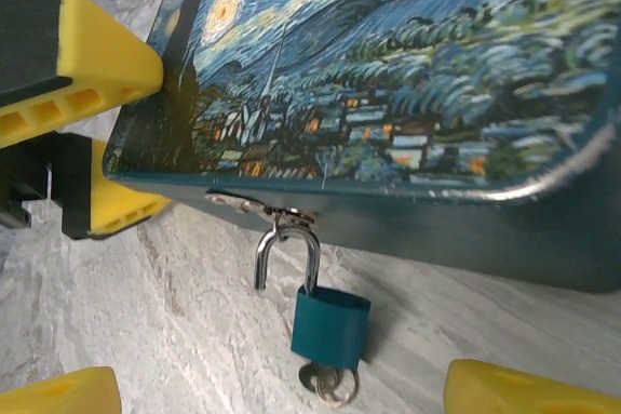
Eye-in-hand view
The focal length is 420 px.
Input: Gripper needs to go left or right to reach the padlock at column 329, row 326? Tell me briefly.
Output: Right.
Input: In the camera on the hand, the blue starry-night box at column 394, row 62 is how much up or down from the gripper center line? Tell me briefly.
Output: Approximately 6.6cm up.
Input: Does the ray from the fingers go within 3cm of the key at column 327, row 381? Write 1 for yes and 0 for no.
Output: 0
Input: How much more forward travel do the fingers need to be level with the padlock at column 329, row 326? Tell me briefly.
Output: About 3.6cm along the axis.
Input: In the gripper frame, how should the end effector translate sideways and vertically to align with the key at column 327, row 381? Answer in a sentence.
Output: Shift 1.8cm right and 4.6cm down.
